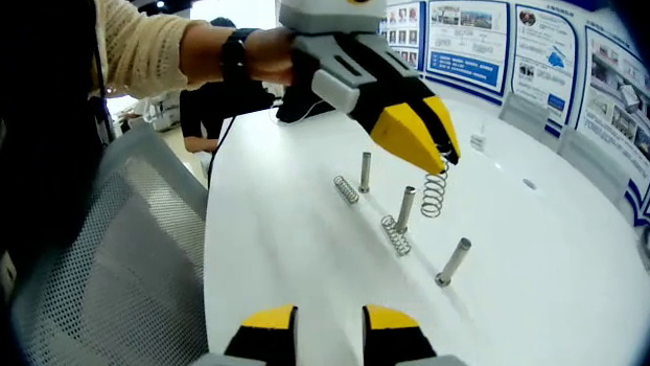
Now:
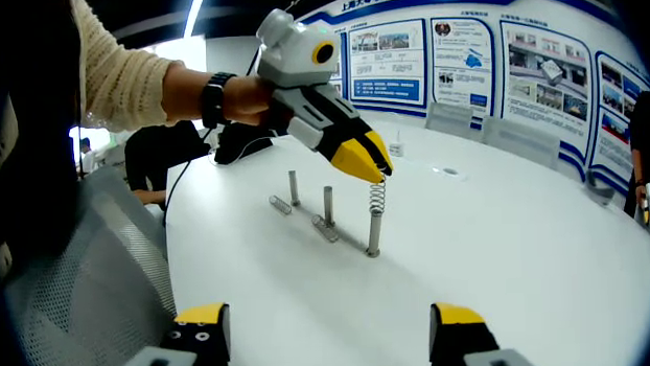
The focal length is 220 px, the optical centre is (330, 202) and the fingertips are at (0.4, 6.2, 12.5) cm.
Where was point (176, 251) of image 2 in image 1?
[216, 223]
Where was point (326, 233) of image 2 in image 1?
[395, 241]
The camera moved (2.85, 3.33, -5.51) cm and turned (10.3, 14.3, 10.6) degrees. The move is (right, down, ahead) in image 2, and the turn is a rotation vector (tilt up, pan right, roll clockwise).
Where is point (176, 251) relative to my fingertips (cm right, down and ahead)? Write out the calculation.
In image 1: (216, 223)
Lens distortion: too large to triangulate
Depth by eye ≈ 25.2 cm
Right of the camera ≈ -22.0 cm
Down from the camera ≈ 6.9 cm
From the fingertips = (right, down, depth) - fingertips = (-22.0, 6.9, 25.2) - (0.4, 6.2, 12.5) = (-22.4, 0.7, 12.7) cm
Is that point where the fingertips would close? no
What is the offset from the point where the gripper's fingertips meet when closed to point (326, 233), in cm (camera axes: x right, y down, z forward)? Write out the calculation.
In image 1: (395, 241)
Lens distortion: small
Without the rotation = (395, 241) rotated by (-10.3, -14.3, -10.6) degrees = (350, 273)
Parallax in y = 273 - 233 = 40 px
Pixels from centre = 273 - 202 = 71 px
Depth = (focal length × move down - pixels from centre × move ahead) / parallax = (220 × 3.33 - 71 × (-5.51)) / 40 = (732.6 - (-391.21)) / 40 = 1123.81 / 40 = 28.1 cm
Right of the camera = (x - centre x) × depth / focal length = (326 - 330) × 28.1 / 220 = -0.5 cm
Down from the camera = (y - centre y) × depth / focal length = (233 - 202) × 28.1 / 220 = 4.0 cm
From the fingertips = (right, down, depth) - fingertips = (-0.5, 4.0, 28.1) - (0.4, 6.2, 12.5) = (-0.9, -2.2, 15.6) cm
Is that point where the fingertips would close? no
